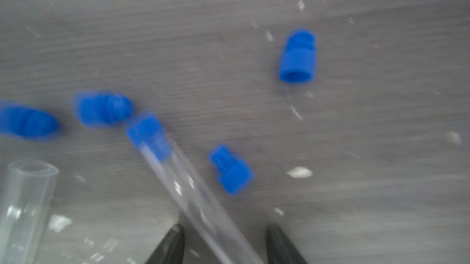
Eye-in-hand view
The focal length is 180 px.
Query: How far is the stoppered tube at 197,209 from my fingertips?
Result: 1.8 centimetres
